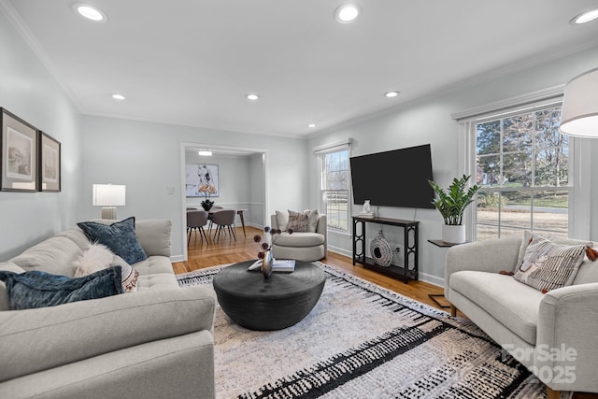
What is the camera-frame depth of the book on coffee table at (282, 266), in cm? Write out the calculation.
Opposite edges: (272, 265), (295, 266)
Physical size across the view ≈ 23.3 cm
Size in the image = √((295 − 272)² + (266 − 265)²) = 23 px
Focal length ≈ 260 px
Distance from the camera = focal length × physical size ÷ size in the image = 260 × 23.3 ÷ 23 = 263.4 cm
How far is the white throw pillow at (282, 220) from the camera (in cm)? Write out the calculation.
Opposite edges: (282, 211), (282, 230)
Physical size across the view ≈ 34.9 cm
Size in the image = 230 − 211 = 19 px
Distance from the camera = focal length × physical size ÷ size in the image = 260 × 34.9 ÷ 19 = 477.6 cm
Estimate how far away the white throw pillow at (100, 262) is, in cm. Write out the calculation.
Opposite edges: (73, 262), (137, 282)
Physical size across the view ≈ 39.9 cm
Size in the image = √((137 − 73)² + (282 − 262)²) = 67 px
Distance from the camera = focal length × physical size ÷ size in the image = 260 × 39.9 ÷ 67 = 154.8 cm
